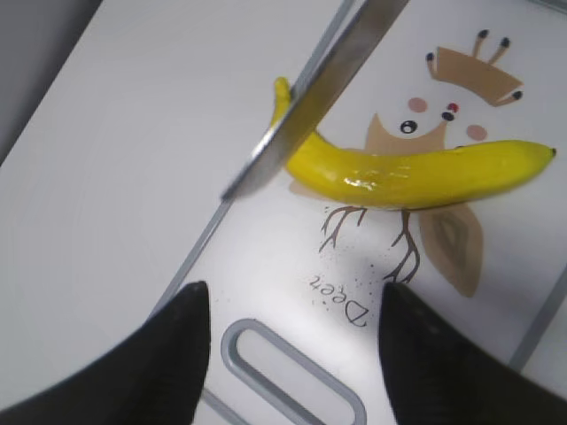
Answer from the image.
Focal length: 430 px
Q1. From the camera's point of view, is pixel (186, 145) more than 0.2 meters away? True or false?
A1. true

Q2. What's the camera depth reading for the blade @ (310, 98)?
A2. I'd estimate 0.322 meters.

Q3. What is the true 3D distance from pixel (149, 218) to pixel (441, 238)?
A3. ~0.220 meters

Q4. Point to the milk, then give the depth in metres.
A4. I don't see any milk in this image.

